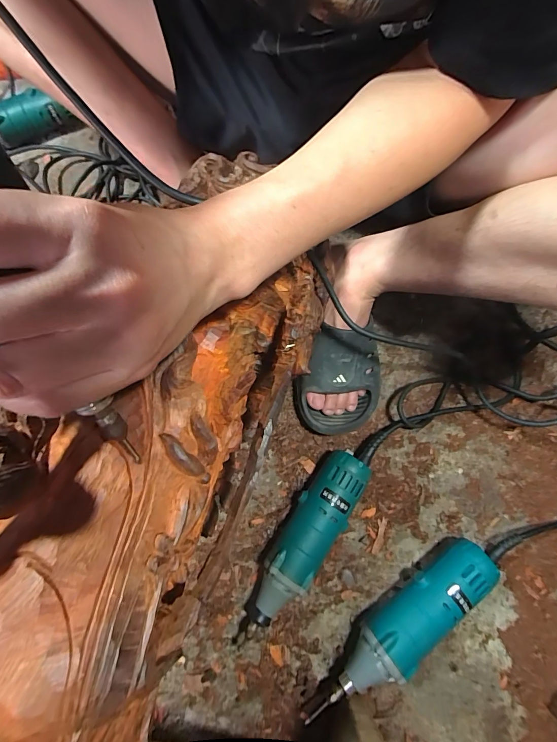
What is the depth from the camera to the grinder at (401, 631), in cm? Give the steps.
Opposite edges: (476, 544), (307, 725)
Actual span parallel to the image plane ≈ 25.5 cm
Span in the image = √((476 - 307)² + (725 - 544)²) = 248 px
Focal length ≈ 350 px
Distance from the camera = focal length × actual span / span in the image = 350 × 25.5 / 248 = 36.0 cm
